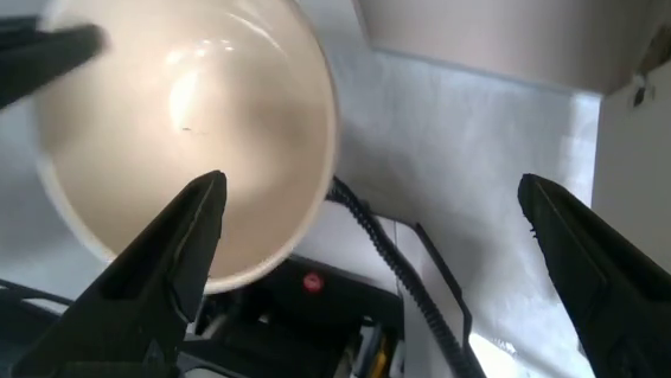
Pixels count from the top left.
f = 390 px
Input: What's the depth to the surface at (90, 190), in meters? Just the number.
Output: 0.159
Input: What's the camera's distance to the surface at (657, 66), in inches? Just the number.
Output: 15.5
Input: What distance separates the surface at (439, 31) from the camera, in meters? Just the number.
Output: 0.586
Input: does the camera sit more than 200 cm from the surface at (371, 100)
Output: no
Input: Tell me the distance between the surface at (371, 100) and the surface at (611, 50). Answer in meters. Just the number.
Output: 0.392
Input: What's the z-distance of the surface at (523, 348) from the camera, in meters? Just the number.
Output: 0.698
